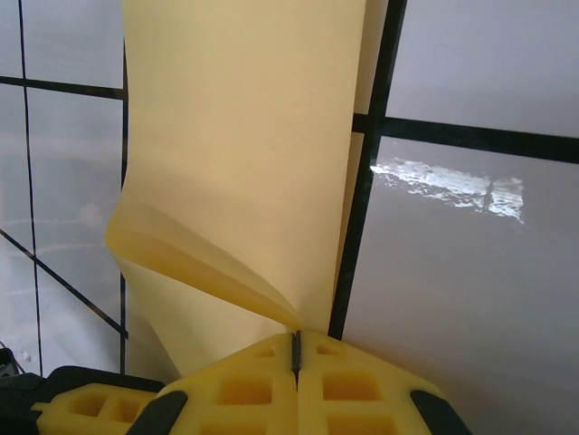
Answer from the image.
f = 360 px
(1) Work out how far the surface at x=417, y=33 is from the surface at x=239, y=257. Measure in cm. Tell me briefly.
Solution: approx 7.2 centimeters
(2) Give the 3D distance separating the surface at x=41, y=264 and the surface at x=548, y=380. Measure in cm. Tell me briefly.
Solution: That's roughly 24.0 centimeters.
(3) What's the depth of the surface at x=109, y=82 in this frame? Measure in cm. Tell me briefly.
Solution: It's about 13.7 centimeters away.
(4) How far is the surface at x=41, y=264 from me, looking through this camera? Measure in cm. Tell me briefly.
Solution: Its depth is about 20.8 centimeters.
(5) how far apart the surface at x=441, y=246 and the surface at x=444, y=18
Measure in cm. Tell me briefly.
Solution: Just about 4.3 centimeters.
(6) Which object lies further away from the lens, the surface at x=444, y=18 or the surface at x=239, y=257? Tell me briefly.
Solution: the surface at x=239, y=257
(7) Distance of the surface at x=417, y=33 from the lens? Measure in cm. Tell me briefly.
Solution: 6.9 centimeters or so.
